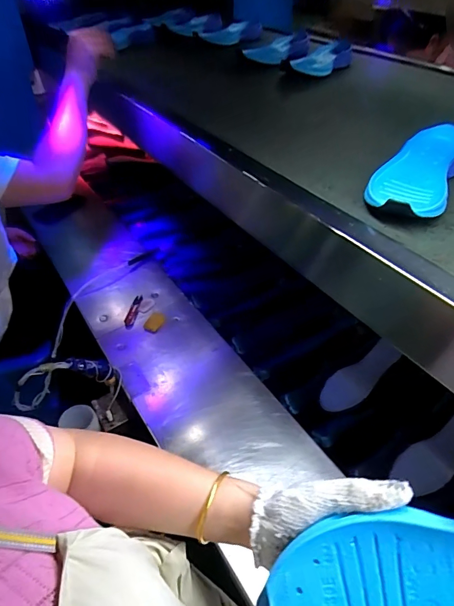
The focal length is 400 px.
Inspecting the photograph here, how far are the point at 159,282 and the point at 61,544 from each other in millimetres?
904

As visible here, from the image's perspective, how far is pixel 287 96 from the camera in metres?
1.11

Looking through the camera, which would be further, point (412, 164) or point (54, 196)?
point (54, 196)

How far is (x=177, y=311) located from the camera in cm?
99.0

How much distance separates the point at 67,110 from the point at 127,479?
74.2cm

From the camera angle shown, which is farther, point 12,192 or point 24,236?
point 24,236

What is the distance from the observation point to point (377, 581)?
11.07 inches

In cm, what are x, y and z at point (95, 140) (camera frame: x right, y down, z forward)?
(-59.1, -73.1, 178.0)

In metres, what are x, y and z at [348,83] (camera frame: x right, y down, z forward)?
(0.329, -0.596, 1.076)

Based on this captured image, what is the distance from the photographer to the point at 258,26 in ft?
4.74

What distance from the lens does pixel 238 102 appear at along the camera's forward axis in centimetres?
123.8

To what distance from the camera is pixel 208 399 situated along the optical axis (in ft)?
2.64

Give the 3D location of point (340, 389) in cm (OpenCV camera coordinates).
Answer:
(24.2, 18.4, 84.6)

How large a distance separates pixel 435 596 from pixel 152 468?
0.758 feet

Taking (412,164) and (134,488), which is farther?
(412,164)

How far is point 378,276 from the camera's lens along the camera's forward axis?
0.55 m

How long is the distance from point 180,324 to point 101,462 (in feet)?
2.04

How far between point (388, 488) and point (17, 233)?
1283 millimetres

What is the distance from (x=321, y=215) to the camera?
505mm

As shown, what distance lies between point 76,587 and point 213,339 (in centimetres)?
72.3

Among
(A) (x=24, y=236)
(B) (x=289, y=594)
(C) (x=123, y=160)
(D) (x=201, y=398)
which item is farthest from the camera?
(C) (x=123, y=160)

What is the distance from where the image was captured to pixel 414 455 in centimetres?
73.4

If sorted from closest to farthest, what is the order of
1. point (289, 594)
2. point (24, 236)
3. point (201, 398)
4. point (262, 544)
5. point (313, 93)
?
point (289, 594) < point (262, 544) < point (201, 398) < point (313, 93) < point (24, 236)
